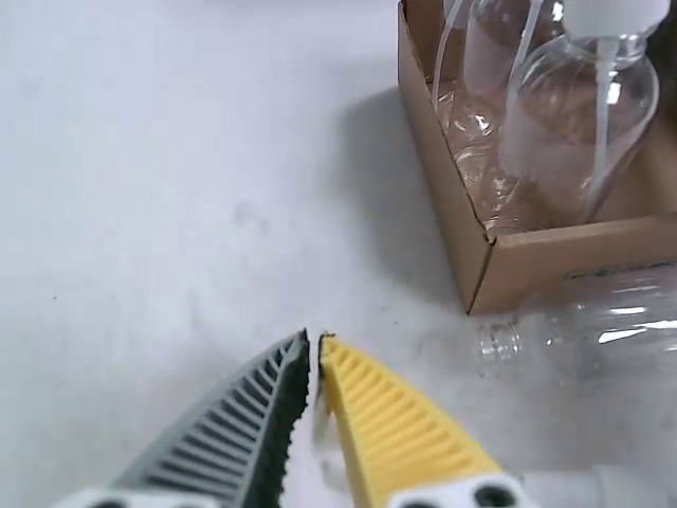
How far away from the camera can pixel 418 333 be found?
191 millimetres

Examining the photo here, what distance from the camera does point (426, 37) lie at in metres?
0.247

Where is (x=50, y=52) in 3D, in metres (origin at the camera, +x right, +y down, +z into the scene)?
(-0.201, -0.140, 0.330)

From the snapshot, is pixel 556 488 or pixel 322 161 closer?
pixel 556 488

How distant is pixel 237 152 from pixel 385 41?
4.60 inches

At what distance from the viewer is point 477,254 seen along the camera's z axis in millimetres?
164

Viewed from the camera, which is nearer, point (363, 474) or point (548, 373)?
point (363, 474)

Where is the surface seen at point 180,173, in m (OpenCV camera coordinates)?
(-0.084, -0.043, 0.252)

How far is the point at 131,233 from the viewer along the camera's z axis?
0.234 meters

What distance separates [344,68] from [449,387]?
19.4 centimetres

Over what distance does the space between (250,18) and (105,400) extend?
255 mm

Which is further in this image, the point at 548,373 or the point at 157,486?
the point at 548,373

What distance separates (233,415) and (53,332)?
6.01 inches

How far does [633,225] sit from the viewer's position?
6.02 inches

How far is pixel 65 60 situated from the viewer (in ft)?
1.054

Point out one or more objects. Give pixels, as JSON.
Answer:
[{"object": "clear bottle", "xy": [603, 323]}]

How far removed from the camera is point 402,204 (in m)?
0.224

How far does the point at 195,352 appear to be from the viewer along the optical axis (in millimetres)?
197
